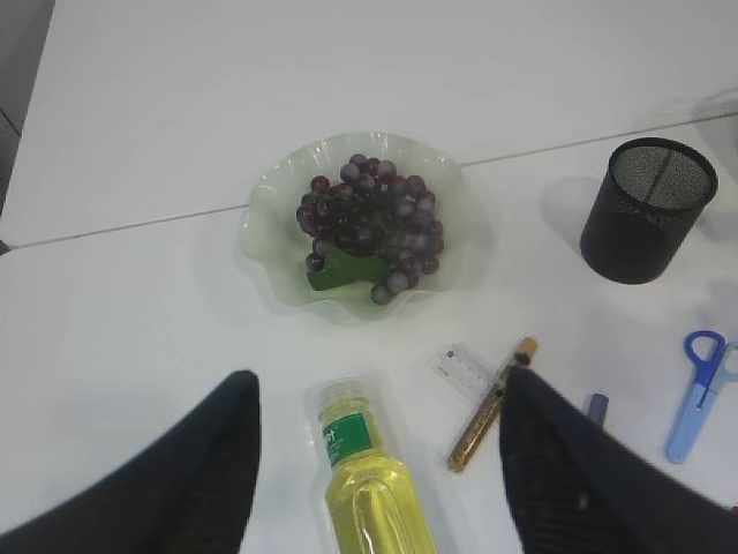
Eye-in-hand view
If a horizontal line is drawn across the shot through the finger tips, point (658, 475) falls below it.
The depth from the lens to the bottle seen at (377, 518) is 37.3 centimeters.
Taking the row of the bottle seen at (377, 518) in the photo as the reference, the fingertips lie above it.
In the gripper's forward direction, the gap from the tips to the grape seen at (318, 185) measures 42.5 centimeters.
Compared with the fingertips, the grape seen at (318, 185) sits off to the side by 5.4 centimeters to the left.
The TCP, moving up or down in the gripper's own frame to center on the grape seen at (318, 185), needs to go 5.6 centimeters down.
